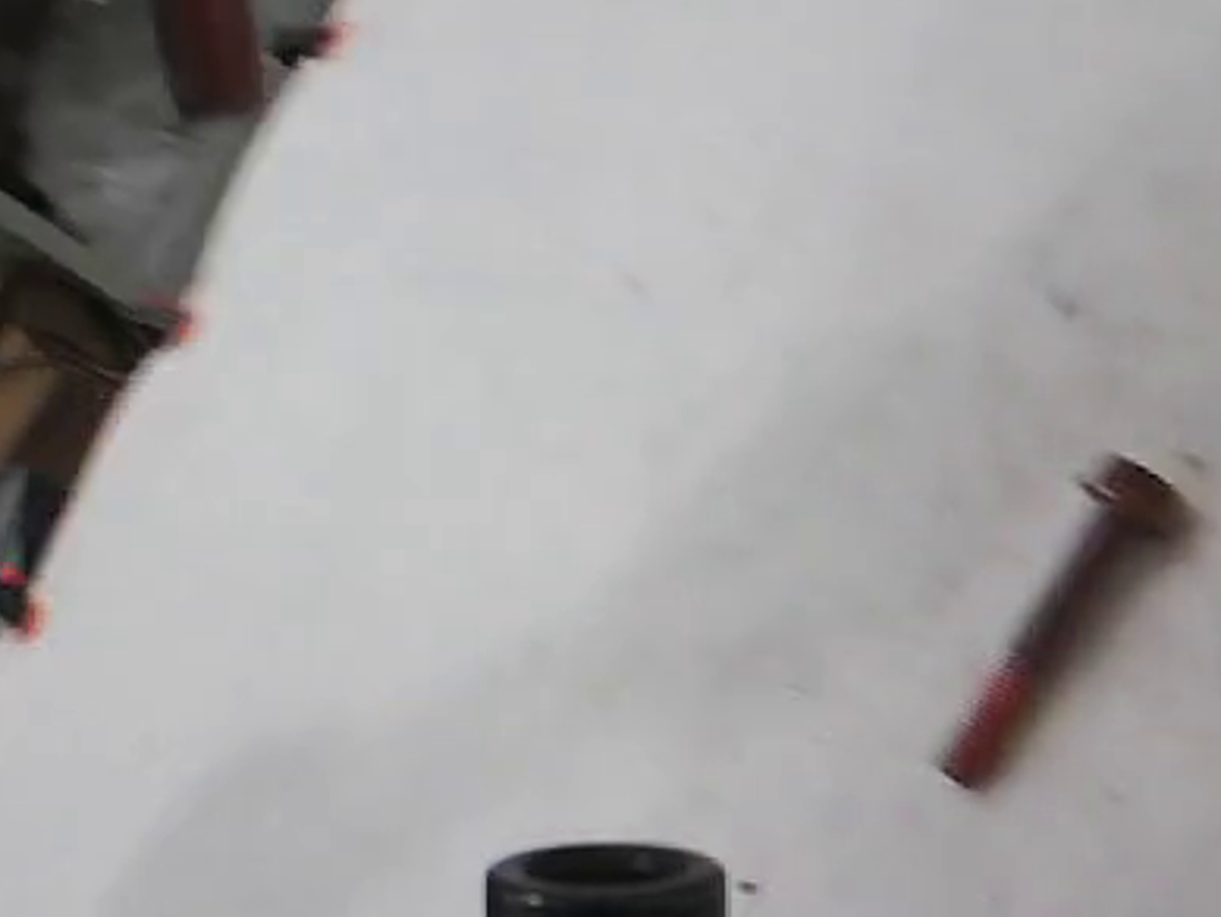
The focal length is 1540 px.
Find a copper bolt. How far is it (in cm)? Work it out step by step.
Position in the image: (1134, 500)
Edges: (945, 750), (1153, 474)
Apparent size = √((1153 − 945)² + (750 − 474)²) = 346 px
True size ≈ 5.6 cm
Distance from the camera = focal length × true size ÷ apparent size = 1540 × 5.6 ÷ 346 = 24.9 cm
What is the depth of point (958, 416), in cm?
28.1
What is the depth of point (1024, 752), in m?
0.256
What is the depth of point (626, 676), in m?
0.310
